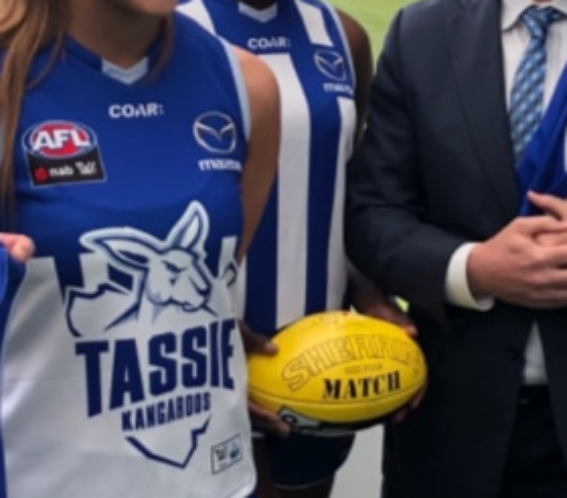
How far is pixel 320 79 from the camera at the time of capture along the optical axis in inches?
72.3

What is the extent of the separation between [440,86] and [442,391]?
43cm

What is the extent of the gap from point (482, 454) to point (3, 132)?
813mm

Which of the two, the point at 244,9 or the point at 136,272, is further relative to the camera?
the point at 244,9

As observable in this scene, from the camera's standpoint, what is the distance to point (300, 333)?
1.76 m

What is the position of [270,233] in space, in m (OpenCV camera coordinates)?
(-0.02, -0.02, 1.82)

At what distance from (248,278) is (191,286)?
386mm

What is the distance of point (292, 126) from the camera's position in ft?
5.86

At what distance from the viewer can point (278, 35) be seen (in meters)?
1.85

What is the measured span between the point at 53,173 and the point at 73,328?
7.2 inches

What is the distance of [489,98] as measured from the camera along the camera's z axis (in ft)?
5.55

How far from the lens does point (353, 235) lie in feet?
5.89

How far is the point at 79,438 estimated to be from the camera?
1446mm

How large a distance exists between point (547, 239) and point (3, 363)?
0.70 m

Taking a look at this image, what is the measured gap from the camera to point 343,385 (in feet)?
5.55

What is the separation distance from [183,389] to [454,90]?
57cm

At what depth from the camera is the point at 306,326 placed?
1770 millimetres

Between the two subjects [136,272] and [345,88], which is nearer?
[136,272]

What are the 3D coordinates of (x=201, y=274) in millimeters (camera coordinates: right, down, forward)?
(-99, 30, 1475)

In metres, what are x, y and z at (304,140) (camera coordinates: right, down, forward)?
(0.03, -0.16, 1.80)

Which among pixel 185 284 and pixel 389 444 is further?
pixel 389 444
